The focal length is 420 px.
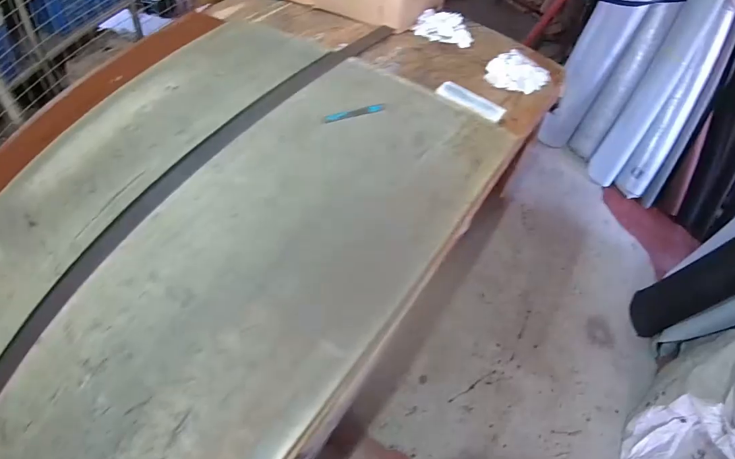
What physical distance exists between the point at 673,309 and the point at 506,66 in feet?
4.127

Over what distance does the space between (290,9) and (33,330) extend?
124.8 cm

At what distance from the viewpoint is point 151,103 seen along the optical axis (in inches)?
38.13

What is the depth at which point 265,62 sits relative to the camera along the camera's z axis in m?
1.082

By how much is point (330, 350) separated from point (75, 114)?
1.113 meters

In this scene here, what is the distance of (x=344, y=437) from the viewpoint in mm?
1239

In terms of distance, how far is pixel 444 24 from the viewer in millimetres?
1236

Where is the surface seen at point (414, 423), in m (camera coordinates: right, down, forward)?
(0.156, 0.659, 1.301)

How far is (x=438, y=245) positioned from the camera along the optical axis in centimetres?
76.8

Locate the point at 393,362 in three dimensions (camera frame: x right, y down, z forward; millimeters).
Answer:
(91, 467, 1404)

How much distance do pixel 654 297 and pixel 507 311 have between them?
695mm

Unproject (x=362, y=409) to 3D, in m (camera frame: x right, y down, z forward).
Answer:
(-0.021, 0.592, 1.284)

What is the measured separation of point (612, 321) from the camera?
1577 millimetres

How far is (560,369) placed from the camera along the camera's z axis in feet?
4.795

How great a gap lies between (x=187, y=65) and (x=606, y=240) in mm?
1992

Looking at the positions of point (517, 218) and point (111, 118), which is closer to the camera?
point (111, 118)

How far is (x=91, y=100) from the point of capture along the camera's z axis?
105.5cm

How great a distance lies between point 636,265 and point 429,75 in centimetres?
149.1

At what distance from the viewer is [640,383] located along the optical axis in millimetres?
1432
